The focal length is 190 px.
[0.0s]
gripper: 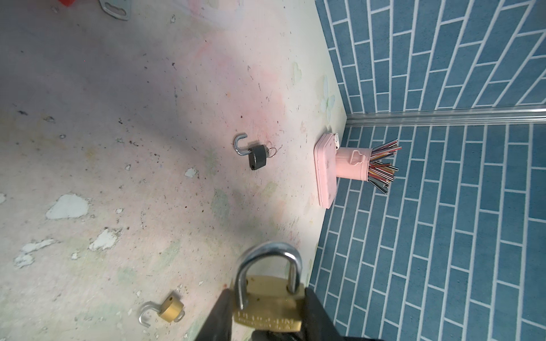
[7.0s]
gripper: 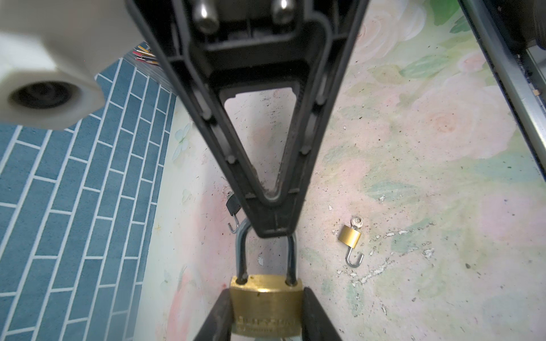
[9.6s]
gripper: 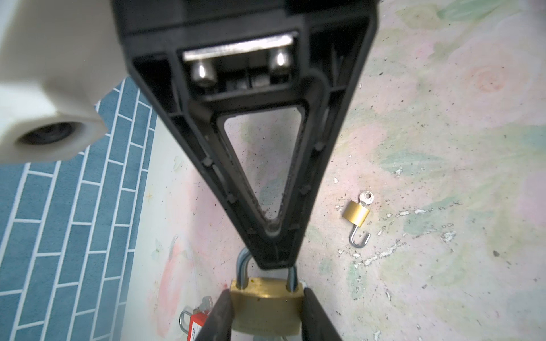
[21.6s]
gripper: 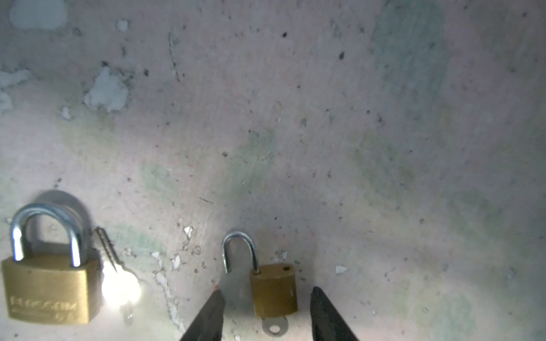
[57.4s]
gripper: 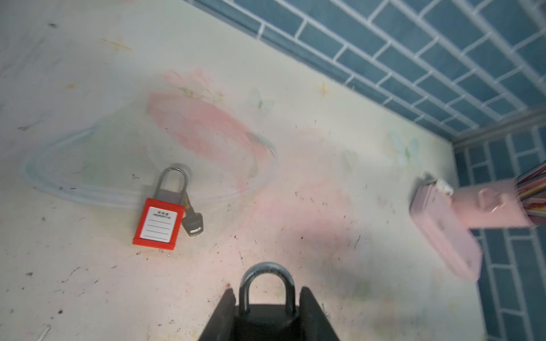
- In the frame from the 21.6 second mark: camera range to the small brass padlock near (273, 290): 0.087 metres
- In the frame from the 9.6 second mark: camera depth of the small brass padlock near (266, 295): 0.087 metres
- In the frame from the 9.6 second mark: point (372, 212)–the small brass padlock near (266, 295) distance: 0.165 metres
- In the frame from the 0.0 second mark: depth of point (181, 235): 0.220 metres
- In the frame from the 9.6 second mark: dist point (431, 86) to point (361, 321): 0.233 metres
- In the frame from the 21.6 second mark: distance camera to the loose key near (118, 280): 0.094 metres
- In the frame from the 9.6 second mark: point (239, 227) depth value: 0.072 metres
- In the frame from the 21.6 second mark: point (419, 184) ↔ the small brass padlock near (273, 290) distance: 0.083 metres
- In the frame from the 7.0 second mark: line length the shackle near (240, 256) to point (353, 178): 0.215 metres
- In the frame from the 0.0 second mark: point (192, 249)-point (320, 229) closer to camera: Point (192, 249)
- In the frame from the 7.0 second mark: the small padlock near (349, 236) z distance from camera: 0.233 metres
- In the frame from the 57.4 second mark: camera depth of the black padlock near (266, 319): 0.083 metres
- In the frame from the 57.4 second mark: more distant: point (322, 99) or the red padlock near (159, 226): Point (322, 99)
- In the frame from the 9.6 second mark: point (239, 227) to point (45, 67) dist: 0.082 metres
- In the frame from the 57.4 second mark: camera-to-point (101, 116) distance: 0.219 metres
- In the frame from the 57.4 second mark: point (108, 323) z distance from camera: 0.183 metres
